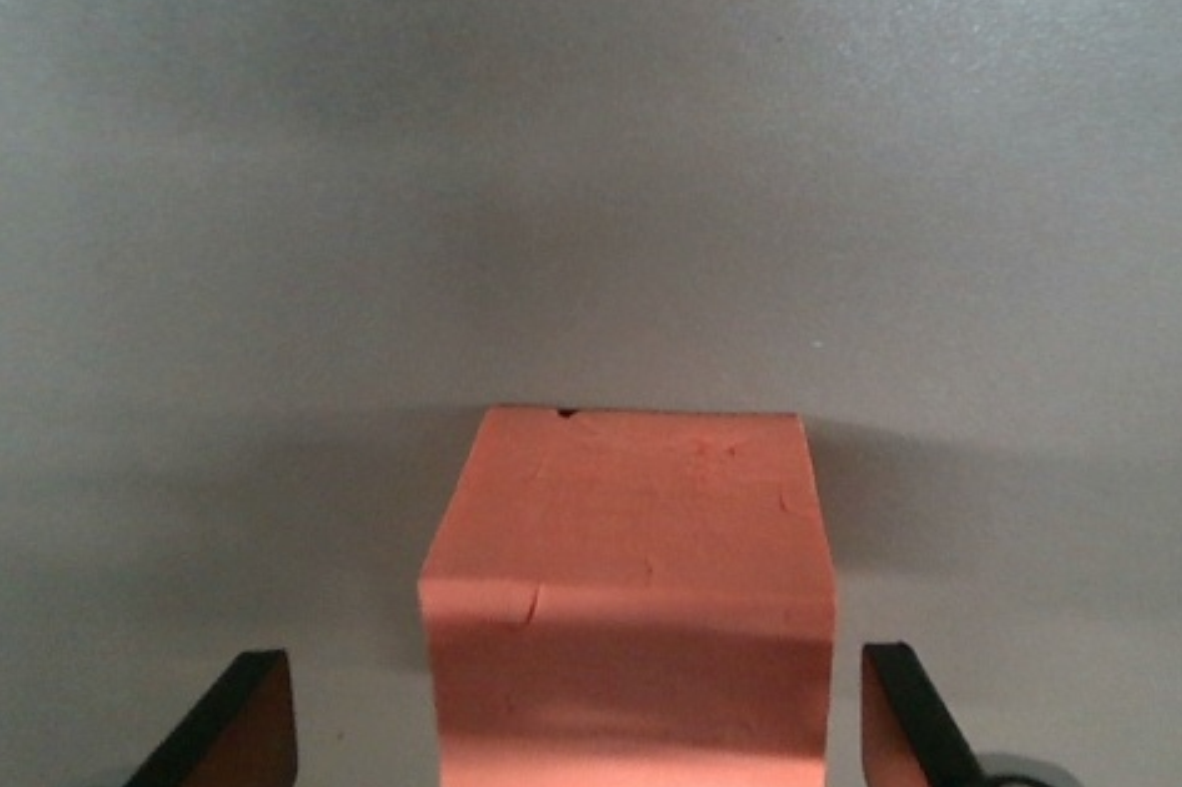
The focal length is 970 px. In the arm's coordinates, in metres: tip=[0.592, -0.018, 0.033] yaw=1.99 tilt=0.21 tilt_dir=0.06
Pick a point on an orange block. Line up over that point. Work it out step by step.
Orange block: at (628, 663)
Going straight down, the gripper lands at: (579, 668)
Gap right in the picture ≈ 0.009 m
Gap up in the picture ≈ 0.011 m
Picture right, in the arm's axes = (cos(yaw), sin(yaw)) = (cos(1.99), sin(1.99)) = (-0.407, 0.913)
Picture up, in the arm's axes = (-sin(yaw), cos(yaw)) = (-0.913, -0.407)
Move = gap right × picture right + gap up × picture up = 0.009 × (-0.407, 0.913) + 0.011 × (-0.913, -0.407) = (-0.014, 0.004) m
Goal = tip + move = (0.592, -0.018) + (-0.014, 0.004) = (0.578, -0.014) m
Distance to move = √((-0.014)² + 0.004²) = 0.015 m
Already lined up (within 0.02 m)? 0.015 < 0.02, so yes
